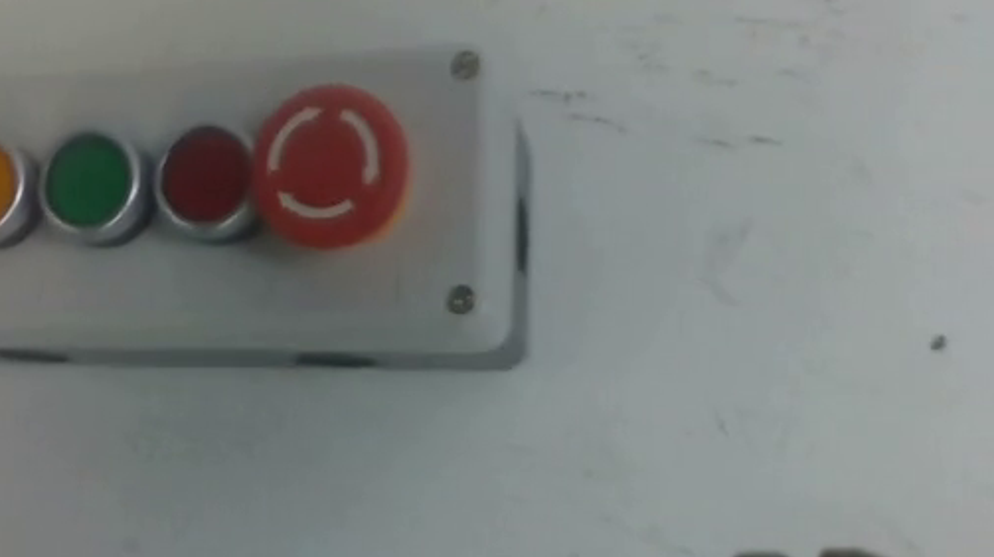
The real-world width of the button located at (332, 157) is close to 3.7 cm.
